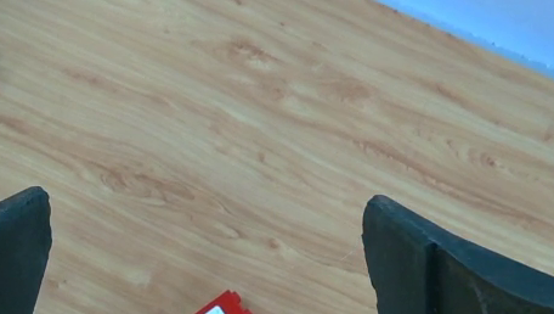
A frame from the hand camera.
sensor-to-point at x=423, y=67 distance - 60 centimeters
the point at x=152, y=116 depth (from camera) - 48 centimeters
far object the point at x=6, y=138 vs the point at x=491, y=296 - The point at x=6, y=138
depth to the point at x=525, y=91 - 62 centimeters
